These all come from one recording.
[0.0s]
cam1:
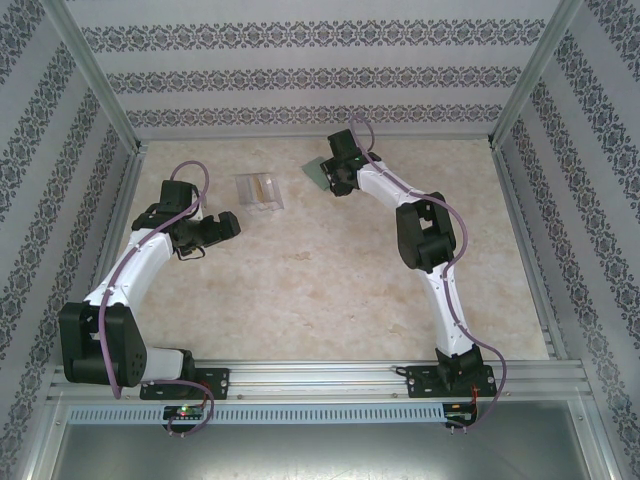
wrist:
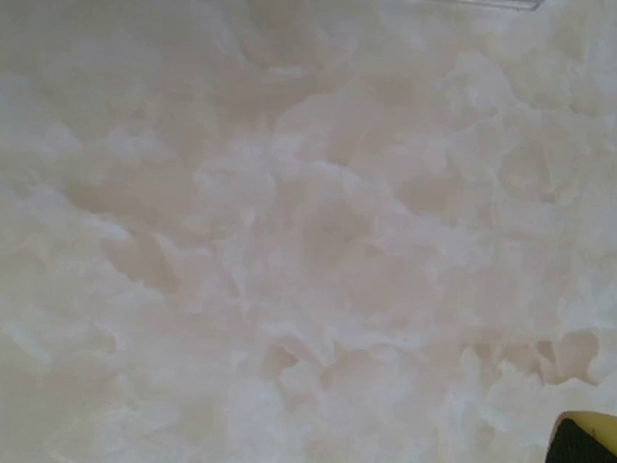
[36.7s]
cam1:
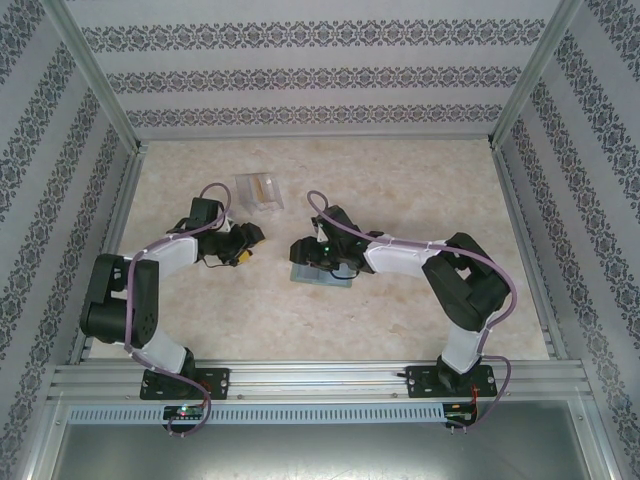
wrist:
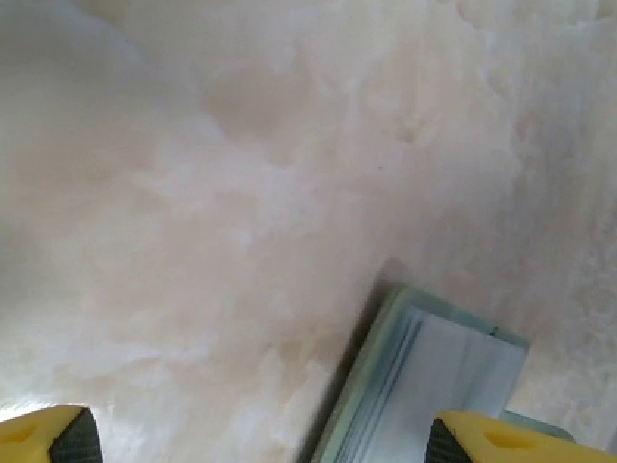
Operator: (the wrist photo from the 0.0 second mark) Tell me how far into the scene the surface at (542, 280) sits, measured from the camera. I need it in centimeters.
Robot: Looks like 27.6 cm.
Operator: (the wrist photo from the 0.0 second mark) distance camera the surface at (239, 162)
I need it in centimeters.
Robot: It's about 20.9 cm away.
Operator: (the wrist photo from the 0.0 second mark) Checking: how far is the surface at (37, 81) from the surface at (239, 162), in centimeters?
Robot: It's about 7.3 cm.
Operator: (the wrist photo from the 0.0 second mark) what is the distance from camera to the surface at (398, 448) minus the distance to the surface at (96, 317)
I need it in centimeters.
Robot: By about 5.6 cm.
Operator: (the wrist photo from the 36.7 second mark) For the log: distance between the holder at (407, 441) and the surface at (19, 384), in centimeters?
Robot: Best guess: 15.6 cm.
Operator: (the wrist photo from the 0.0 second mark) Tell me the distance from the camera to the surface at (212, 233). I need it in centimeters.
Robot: 20.7 cm.
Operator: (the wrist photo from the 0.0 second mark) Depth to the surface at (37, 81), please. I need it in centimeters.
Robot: 17.8 cm, roughly.
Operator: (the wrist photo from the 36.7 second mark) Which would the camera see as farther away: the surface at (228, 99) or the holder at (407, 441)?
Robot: The holder at (407, 441), by depth.
